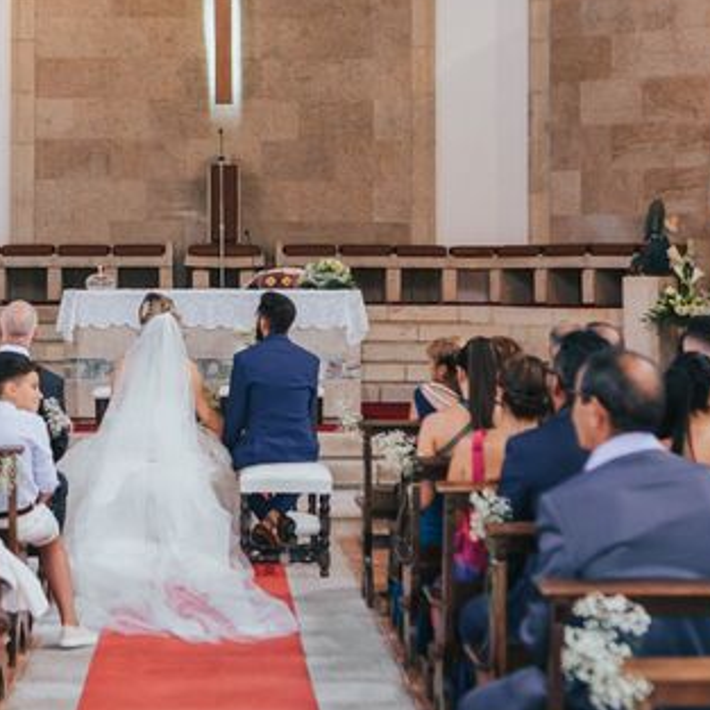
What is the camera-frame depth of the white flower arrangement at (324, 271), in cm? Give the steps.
Opposite edges: (301, 275), (353, 275)
Actual size across the line of sight ≈ 34.3 cm
Size in pixels = 353 - 301 = 52 px
Focal length ≈ 1640 px
Depth = focal length * actual size / size in pixels = 1640 * 34.3 / 52 = 1081.8 cm
